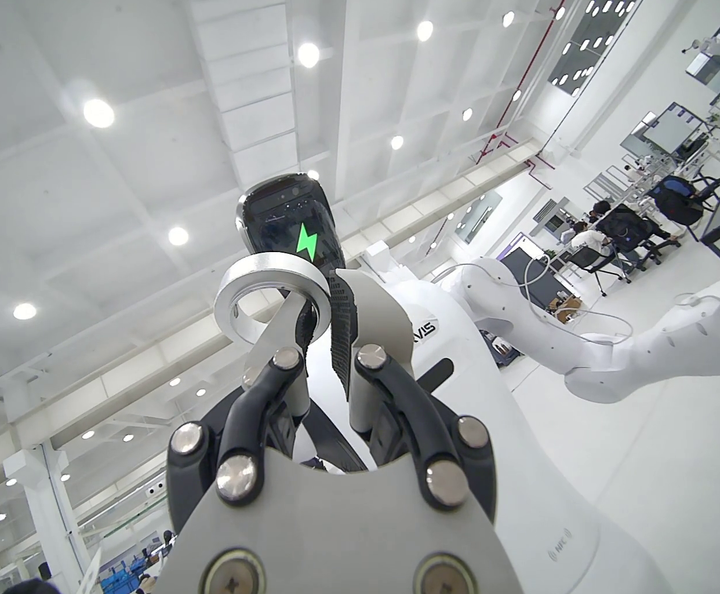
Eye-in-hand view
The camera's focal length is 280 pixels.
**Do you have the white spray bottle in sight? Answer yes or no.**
no

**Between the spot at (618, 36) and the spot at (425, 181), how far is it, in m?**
3.33

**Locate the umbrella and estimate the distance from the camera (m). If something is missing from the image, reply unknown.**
unknown

